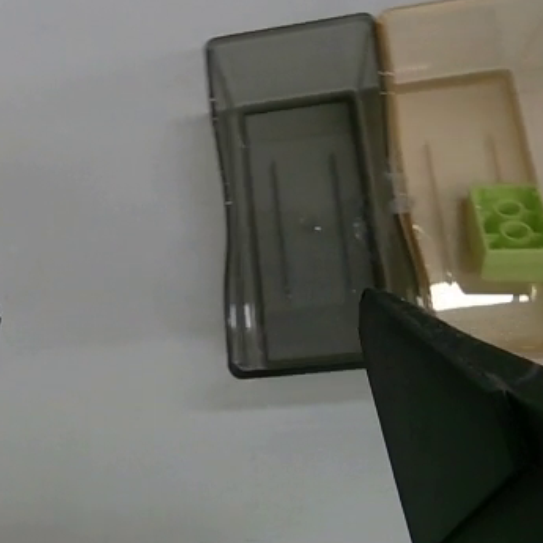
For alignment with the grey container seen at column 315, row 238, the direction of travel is right.
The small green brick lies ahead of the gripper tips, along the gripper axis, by 9.9 centimeters.
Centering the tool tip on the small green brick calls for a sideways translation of 15.5 centimeters to the right.
